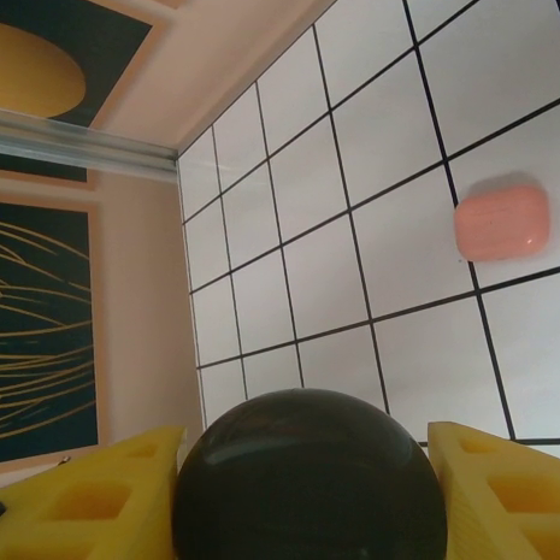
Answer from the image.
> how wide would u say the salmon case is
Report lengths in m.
roughly 0.056 meters
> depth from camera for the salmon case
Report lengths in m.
Estimated at 0.296 meters.
